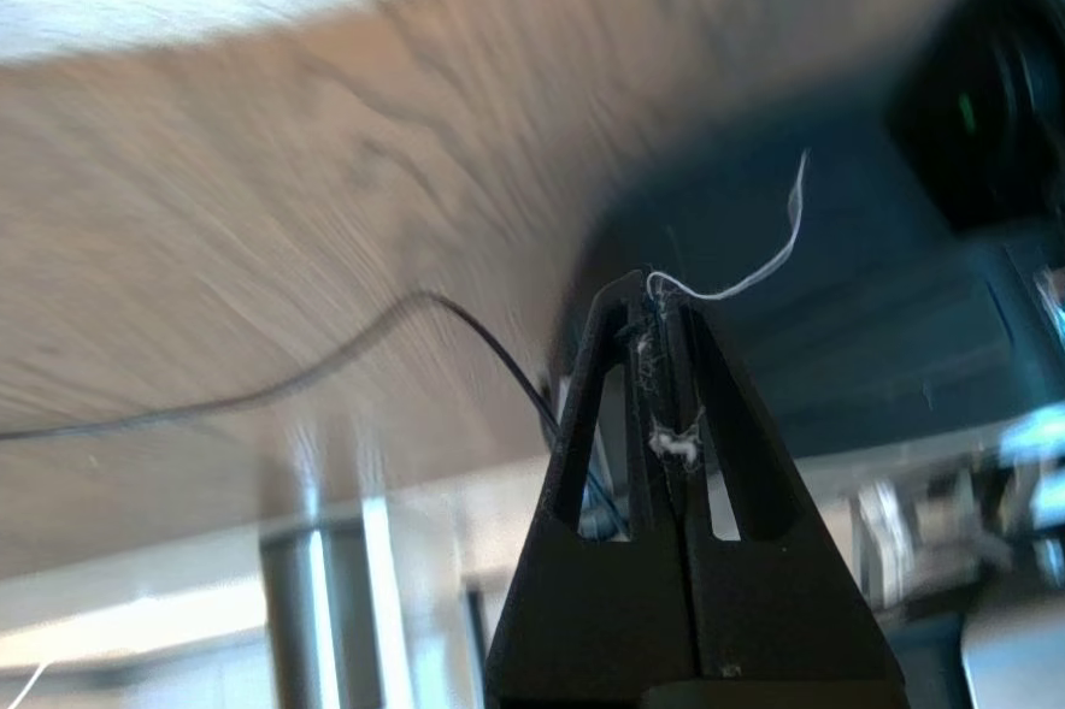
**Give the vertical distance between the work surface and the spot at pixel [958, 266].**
Relative to the work surface, the height of the spot at pixel [958, 266] is 18.7 cm.

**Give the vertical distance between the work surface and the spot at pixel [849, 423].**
The spot at pixel [849, 423] is 23.6 cm above the work surface.

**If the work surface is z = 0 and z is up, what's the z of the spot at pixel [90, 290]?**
Relative to the work surface, the height of the spot at pixel [90, 290] is 0.0 cm.

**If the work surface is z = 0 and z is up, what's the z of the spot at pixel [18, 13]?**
Measured up from the work surface, the spot at pixel [18, 13] is at 2.4 cm.

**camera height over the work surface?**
The camera is 30.1 cm above the work surface.

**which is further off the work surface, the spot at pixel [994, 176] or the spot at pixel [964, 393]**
The one that's higher is the spot at pixel [964, 393].

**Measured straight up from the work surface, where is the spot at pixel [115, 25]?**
The spot at pixel [115, 25] is 2.7 cm above the work surface.

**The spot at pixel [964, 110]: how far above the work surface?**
Measured up from the work surface, the spot at pixel [964, 110] is at 7.8 cm.

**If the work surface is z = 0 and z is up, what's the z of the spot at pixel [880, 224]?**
Relative to the work surface, the height of the spot at pixel [880, 224] is 13.7 cm.

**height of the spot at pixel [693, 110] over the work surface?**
The spot at pixel [693, 110] is 0.0 cm above the work surface.

